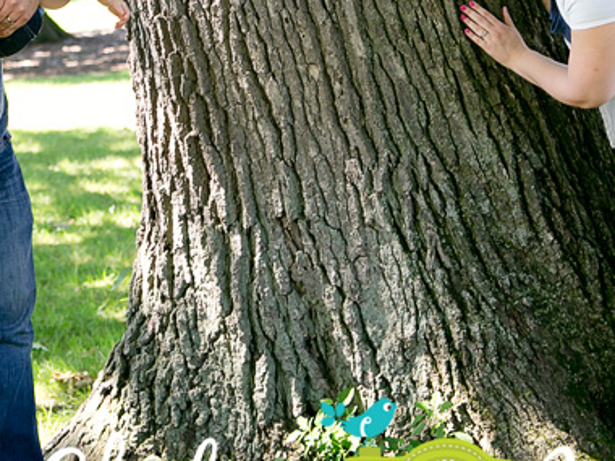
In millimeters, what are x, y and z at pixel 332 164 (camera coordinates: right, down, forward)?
(71, -188, 3455)

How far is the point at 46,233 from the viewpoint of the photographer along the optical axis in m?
7.47

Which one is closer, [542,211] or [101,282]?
[542,211]

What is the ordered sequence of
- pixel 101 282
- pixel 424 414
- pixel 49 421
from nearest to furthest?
pixel 424 414 → pixel 49 421 → pixel 101 282

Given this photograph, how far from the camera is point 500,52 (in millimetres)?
3299

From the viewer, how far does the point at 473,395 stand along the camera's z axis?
3.42 meters

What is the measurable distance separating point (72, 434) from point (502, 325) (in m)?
1.42

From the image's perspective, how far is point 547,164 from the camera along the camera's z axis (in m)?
3.55

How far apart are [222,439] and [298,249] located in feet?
1.99

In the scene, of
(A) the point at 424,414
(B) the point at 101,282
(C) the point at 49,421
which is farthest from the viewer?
(B) the point at 101,282

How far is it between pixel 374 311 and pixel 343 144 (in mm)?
478

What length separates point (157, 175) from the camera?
373 cm

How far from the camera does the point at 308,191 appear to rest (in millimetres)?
3487

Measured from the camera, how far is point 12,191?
3.50 metres

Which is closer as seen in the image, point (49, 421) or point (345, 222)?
point (345, 222)

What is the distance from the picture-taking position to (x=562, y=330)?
3.51 metres

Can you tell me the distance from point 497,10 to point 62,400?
2.32m

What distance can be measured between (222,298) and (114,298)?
8.22 feet

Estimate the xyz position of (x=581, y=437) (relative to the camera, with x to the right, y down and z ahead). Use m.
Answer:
(0.74, 0.56, 3.40)

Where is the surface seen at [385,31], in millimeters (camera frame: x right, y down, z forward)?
(220, -557, 3392)

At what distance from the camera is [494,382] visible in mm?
3423

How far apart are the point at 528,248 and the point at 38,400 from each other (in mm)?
2150
